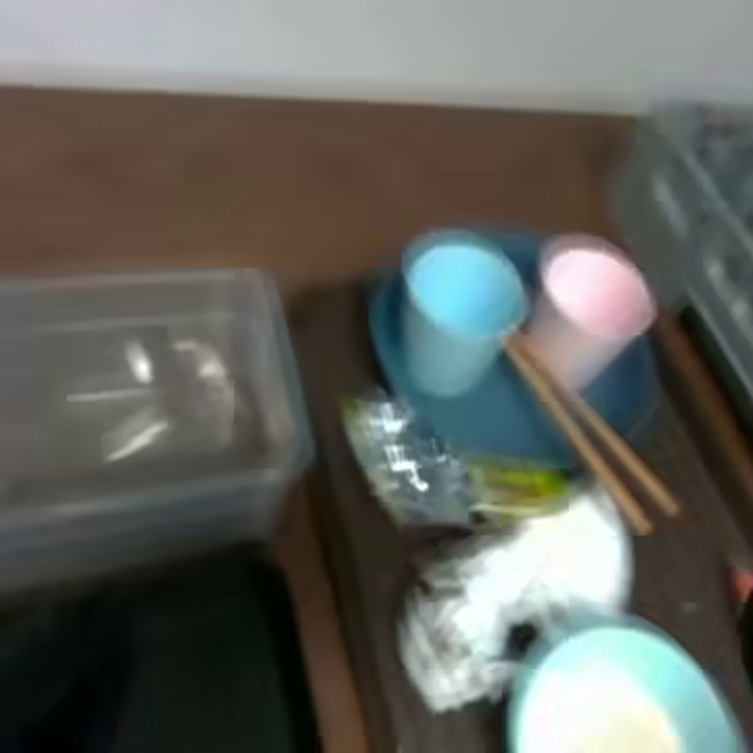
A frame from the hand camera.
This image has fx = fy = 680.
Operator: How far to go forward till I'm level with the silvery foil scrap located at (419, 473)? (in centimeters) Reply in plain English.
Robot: Something like 28.0 centimeters.
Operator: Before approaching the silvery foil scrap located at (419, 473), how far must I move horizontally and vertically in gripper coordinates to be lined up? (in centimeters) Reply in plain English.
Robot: Move 1.3 centimeters to the left and 16.6 centimeters down.
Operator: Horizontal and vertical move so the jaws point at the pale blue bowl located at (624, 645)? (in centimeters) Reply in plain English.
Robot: 10.2 centimeters to the right and 22.6 centimeters down.
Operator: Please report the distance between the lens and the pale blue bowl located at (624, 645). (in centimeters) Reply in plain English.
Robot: It's roughly 37.5 centimeters from the lens.
